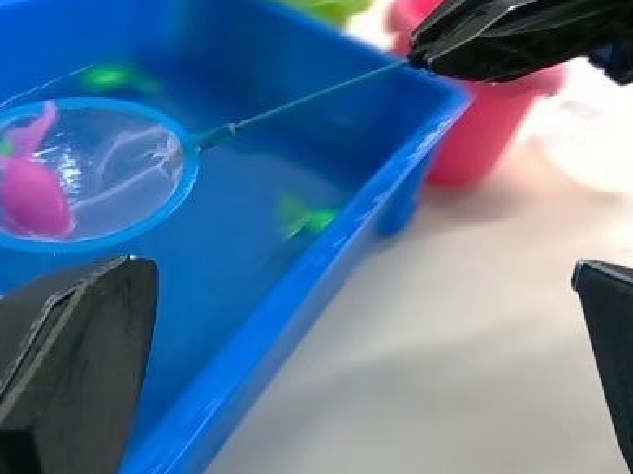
Seen from the camera, point column 598, row 138 lies at a depth of 428 mm.
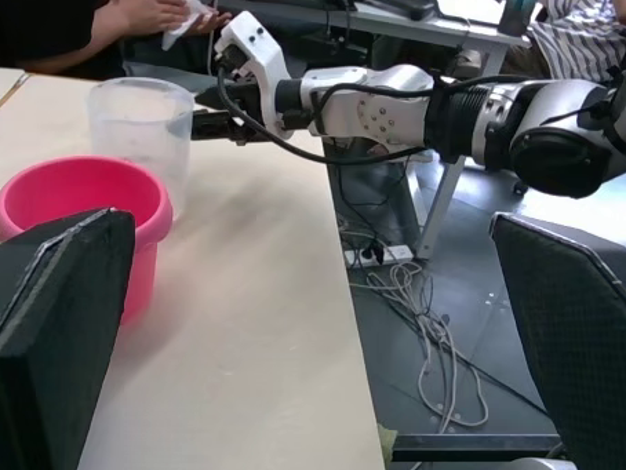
Seen from the camera, point column 219, row 433 lies at a depth of 330 mm.
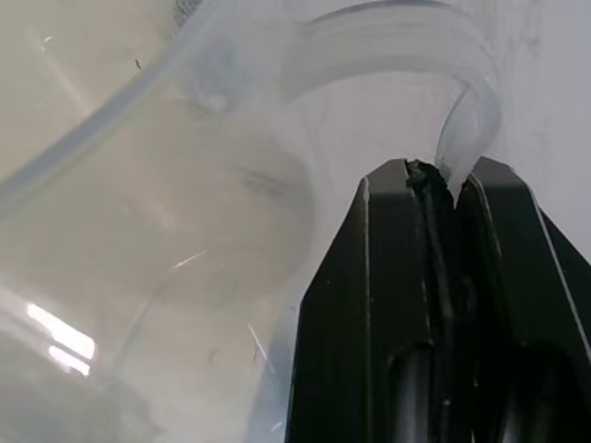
Seen from the camera, point column 459, row 313 lies at a depth of 62 mm.
